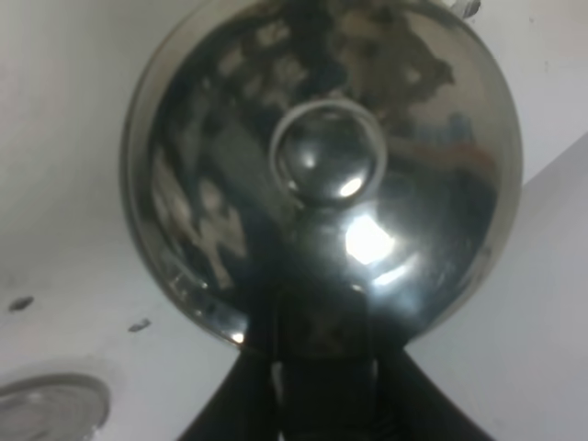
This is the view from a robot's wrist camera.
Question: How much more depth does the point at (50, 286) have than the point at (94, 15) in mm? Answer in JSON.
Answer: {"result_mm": 76}

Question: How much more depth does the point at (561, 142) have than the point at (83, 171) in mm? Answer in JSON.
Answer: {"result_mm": 174}

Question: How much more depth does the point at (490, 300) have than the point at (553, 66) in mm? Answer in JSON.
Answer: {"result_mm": 150}

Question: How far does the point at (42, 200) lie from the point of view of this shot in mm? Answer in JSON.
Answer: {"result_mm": 224}

